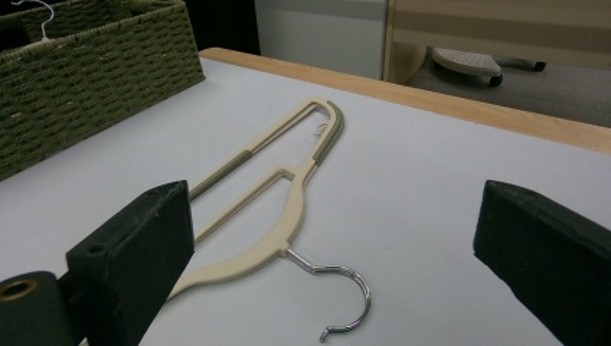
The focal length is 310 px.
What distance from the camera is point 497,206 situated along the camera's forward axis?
0.083 metres

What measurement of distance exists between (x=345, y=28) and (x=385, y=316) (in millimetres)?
1517

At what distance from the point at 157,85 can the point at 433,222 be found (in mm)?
429

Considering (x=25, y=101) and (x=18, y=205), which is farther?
(x=25, y=101)

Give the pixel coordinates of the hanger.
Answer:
(283, 241)

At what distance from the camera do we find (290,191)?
30.0 centimetres

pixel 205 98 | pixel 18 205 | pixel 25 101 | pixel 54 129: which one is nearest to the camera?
pixel 18 205

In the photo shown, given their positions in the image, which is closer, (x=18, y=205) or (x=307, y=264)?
(x=307, y=264)

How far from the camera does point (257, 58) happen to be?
2.116 ft

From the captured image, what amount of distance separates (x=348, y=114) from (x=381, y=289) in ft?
0.798

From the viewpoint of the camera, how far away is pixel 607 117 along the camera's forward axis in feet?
4.505

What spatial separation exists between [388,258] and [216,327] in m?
0.134

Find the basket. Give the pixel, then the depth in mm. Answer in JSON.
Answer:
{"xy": [92, 65], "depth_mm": 395}

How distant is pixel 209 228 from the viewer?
0.908 ft

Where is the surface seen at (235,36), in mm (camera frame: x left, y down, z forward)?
(310, -606, 1395)

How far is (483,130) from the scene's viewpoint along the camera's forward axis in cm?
35.7

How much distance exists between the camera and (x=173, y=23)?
0.460 meters

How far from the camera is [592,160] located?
1.000 feet

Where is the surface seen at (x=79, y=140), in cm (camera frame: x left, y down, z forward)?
(29.6, -4.2, 40.8)
